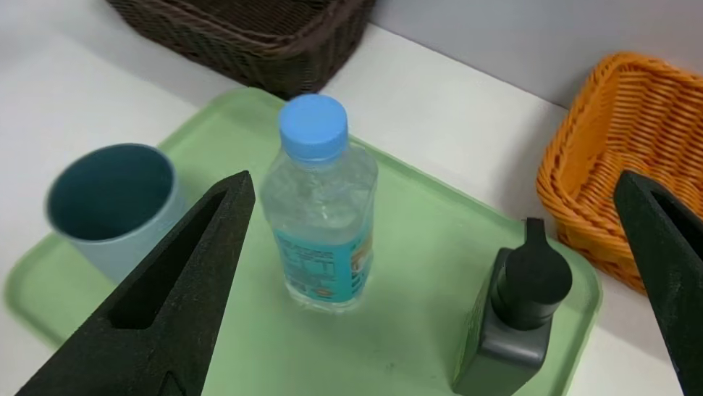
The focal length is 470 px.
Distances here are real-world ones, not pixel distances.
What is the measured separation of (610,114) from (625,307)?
0.551 feet

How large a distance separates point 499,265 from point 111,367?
0.217 m

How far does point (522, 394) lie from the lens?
310mm

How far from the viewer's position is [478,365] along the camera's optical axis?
0.249 metres

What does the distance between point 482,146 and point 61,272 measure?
0.366m

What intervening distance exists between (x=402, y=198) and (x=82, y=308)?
0.843ft

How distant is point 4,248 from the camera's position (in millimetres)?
388

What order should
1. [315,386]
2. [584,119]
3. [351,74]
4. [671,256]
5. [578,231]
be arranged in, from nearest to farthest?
[671,256]
[578,231]
[315,386]
[584,119]
[351,74]

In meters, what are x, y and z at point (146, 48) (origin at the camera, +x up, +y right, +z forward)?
(0.160, -0.218, 0.525)

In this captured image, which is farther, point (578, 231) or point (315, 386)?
point (315, 386)

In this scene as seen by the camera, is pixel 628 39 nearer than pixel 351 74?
Yes

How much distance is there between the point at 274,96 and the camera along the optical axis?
18.04 inches

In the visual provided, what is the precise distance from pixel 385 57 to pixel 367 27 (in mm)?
57

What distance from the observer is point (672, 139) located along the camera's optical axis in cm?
39.2

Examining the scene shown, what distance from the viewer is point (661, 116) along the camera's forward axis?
38.8cm

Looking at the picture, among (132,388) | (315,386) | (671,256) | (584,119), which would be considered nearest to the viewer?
(132,388)

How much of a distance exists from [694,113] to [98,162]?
1.490 ft

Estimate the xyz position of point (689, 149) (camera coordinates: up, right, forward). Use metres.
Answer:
(0.043, 0.296, 0.386)

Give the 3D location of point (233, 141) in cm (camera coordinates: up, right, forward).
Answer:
(5.2, -10.7, 44.4)

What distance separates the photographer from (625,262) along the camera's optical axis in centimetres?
31.6

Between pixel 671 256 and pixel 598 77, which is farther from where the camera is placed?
pixel 598 77

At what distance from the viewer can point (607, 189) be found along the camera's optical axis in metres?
0.394

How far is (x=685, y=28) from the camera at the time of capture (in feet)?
1.145
